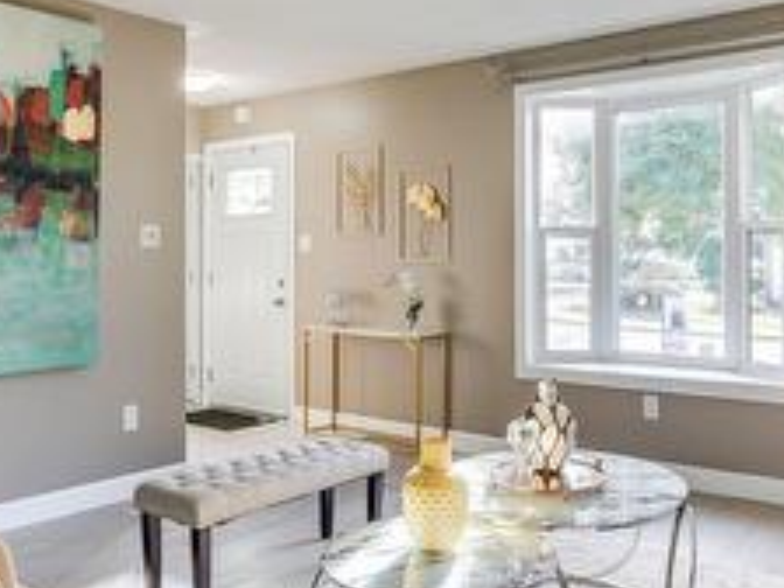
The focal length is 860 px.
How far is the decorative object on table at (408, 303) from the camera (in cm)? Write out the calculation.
Edges: (406, 267), (418, 331)
Real size ≈ 40.7 cm
Size in pixels = √((418 - 406)² + (331 - 267)²) = 65 px
Depth = focal length · real size / size in pixels = 860 · 40.7 / 65 = 538.5 cm
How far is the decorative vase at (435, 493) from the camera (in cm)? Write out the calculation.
Edges: (435, 434), (435, 554)
Real size ≈ 30.3 cm
Size in pixels = 554 - 434 = 120 px
Depth = focal length · real size / size in pixels = 860 · 30.3 / 120 = 217.2 cm
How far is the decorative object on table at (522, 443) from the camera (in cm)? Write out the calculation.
Edges: (523, 414), (523, 476)
Real size ≈ 19.5 cm
Size in pixels = 476 - 414 = 62 px
Depth = focal length · real size / size in pixels = 860 · 19.5 / 62 = 270.5 cm
